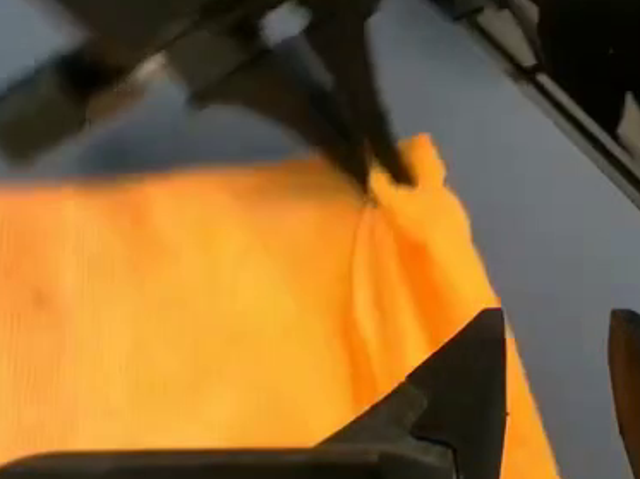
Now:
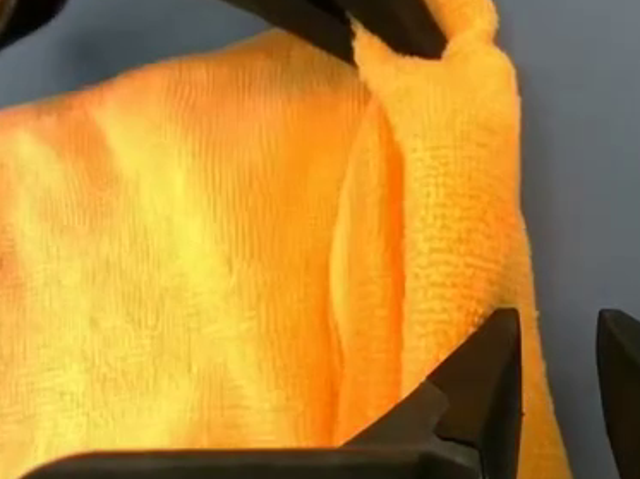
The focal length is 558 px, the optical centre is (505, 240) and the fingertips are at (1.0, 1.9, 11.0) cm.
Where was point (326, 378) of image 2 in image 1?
[355, 392]
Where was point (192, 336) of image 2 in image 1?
[230, 359]
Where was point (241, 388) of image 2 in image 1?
[272, 397]
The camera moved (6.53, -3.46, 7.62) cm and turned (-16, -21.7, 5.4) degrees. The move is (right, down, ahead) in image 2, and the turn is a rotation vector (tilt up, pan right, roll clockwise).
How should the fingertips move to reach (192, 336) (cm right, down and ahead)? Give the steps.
In image 1: (230, 359)
Lens distortion: small
With the camera's turn undone = (230, 359) rotated by (16, 21.7, -5.4) degrees = (468, 209)
Parallax in x = 468 - 192 = 276 px
Pixels from centre = 468 - 505 = -37 px
Depth = (focal length * move right - pixels from centre * move ahead) / parallax = (558 * 6.53 - (-37) * 7.62) / 276 = (3643.74 - (-281.94)) / 276 = 3925.68 / 276 = 14.2 cm
Right of the camera = (x - centre x) * depth / focal length = (192 - 505) * 14.2 / 558 = -8.0 cm
Down from the camera = (y - centre y) * depth / focal length = (336 - 240) * 14.2 / 558 = 2.4 cm
Offset = (right, down, depth) - fingertips = (-8.0, 2.4, 14.2) - (1.0, 1.9, 11.0) = (-9.0, 0.5, 3.2) cm
If I closed now, would that point be between the fingertips? no
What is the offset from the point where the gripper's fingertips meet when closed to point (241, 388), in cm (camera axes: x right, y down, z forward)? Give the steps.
In image 1: (272, 397)
Lens distortion: small
With the camera's turn undone = (272, 397) rotated by (16, 21.7, -5.4) degrees = (508, 240)
Parallax in x = 508 - 241 = 267 px
Pixels from centre = 508 - 505 = 3 px
Depth = (focal length * move right - pixels from centre * move ahead) / parallax = (558 * 6.53 - 3 * 7.62) / 267 = (3643.74 - 22.86) / 267 = 3620.88 / 267 = 13.6 cm
Right of the camera = (x - centre x) * depth / focal length = (241 - 505) * 13.6 / 558 = -6.4 cm
Down from the camera = (y - centre y) * depth / focal length = (388 - 240) * 13.6 / 558 = 3.6 cm
Offset = (right, down, depth) - fingertips = (-6.4, 3.6, 13.6) - (1.0, 1.9, 11.0) = (-7.4, 1.7, 2.6) cm
If I closed now, would that point be between the fingertips? no
